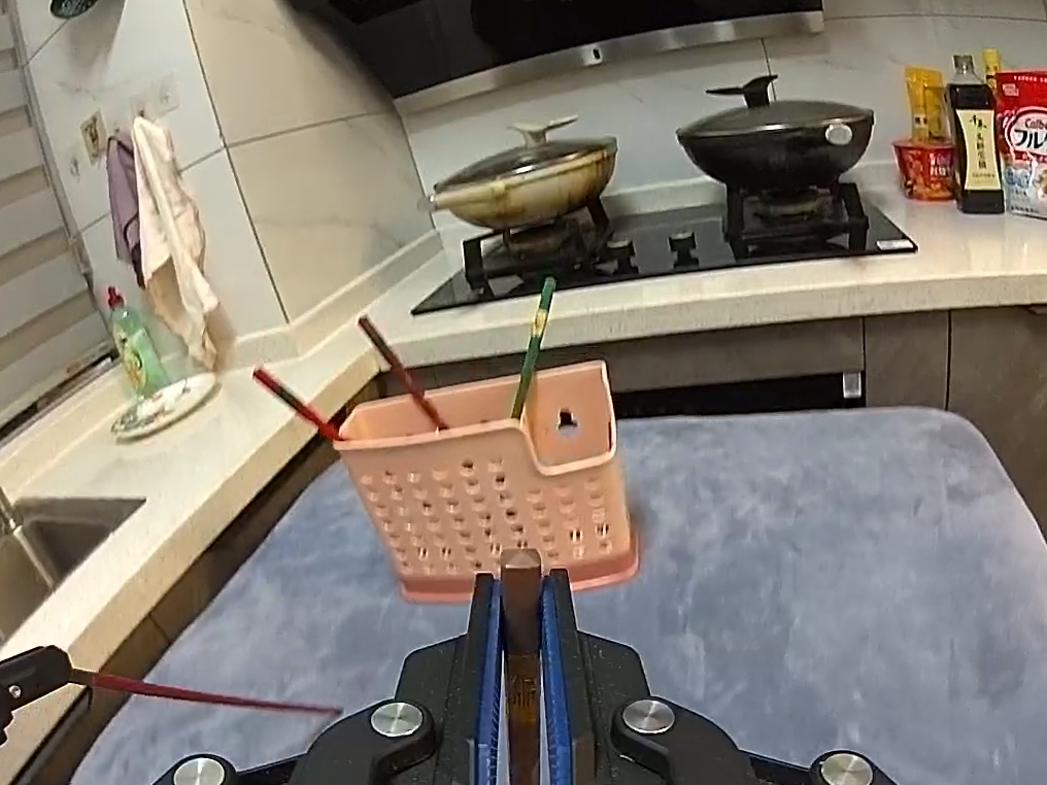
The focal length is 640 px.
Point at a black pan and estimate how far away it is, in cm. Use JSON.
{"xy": [763, 146], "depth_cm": 78.2}
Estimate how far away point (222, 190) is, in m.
0.85
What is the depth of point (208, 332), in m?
1.00
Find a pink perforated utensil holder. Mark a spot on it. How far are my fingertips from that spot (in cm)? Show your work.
Where the fingertips would meet: at (528, 613), depth ≈ 12.9 cm
Pink perforated utensil holder: at (453, 500), depth ≈ 43.0 cm
Forward = object depth − fingertip depth = 43.0 − 12.9 = 30.1 cm
Right of the fingertips ≈ -4.8 cm
Down from the fingertips ≈ 0.6 cm
Distance = √(forward² + right² + down²) = √(30.1² + (-4.8)² + 0.6²) = 30.5 cm
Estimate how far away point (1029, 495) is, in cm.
72.8
